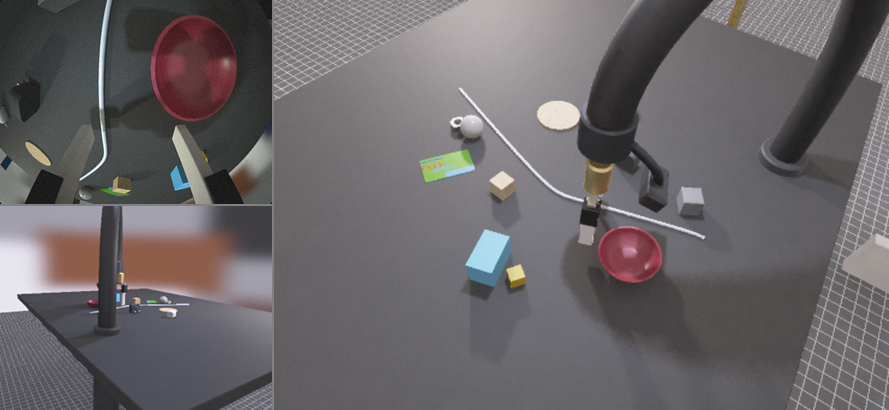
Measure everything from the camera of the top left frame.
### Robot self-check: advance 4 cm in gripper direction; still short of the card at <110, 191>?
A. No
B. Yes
A

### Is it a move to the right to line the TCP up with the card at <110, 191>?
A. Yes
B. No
B

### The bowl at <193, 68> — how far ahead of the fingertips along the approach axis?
13 mm.

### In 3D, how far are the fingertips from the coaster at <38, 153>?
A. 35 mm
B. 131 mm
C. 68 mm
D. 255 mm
D

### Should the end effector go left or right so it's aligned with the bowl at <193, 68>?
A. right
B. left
A

